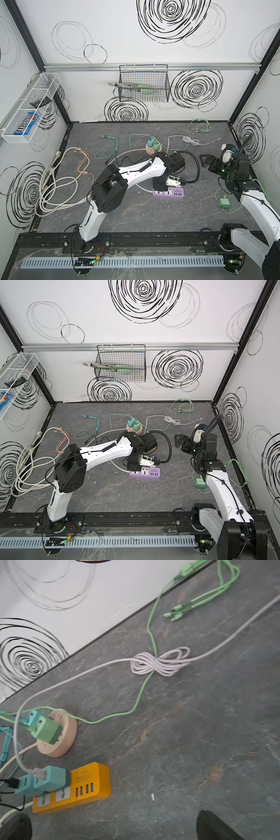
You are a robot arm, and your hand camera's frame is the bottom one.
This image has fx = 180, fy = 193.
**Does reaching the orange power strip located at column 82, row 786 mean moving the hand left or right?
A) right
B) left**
B) left

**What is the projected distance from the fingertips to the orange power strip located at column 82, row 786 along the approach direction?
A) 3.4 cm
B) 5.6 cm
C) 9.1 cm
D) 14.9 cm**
D) 14.9 cm

